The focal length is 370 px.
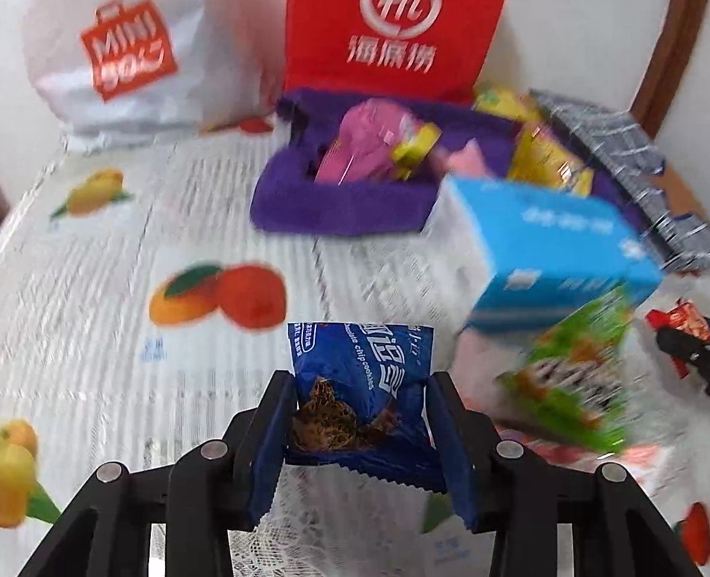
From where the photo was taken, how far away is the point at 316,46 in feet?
1.063

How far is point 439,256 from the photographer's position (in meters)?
0.228

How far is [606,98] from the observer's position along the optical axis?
515mm

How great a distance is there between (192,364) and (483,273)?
0.508 feet

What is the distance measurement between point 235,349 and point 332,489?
8.7 centimetres

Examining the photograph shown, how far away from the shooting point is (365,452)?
4.15 inches

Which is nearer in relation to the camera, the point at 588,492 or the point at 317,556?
the point at 588,492

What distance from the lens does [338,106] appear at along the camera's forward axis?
0.367 m

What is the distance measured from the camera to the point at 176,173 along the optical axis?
0.282 metres

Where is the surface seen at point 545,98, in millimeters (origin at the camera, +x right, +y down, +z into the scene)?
(291, -291, 445)

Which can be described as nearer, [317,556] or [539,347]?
[317,556]

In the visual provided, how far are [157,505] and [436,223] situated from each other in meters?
0.218

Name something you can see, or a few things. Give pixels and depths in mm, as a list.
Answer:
- white Miniso bag [125,37]: 227 mm
- blue chip-cookie packet [364,392]: 110 mm
- purple towel tray [344,209]: 233 mm

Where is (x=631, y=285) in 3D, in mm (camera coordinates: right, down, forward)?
(182, -2, 189)

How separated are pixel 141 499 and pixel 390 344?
3.53 inches

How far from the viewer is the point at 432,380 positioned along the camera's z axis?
0.354 ft

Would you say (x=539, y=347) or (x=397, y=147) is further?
(x=397, y=147)

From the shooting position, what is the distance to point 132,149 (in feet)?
1.009
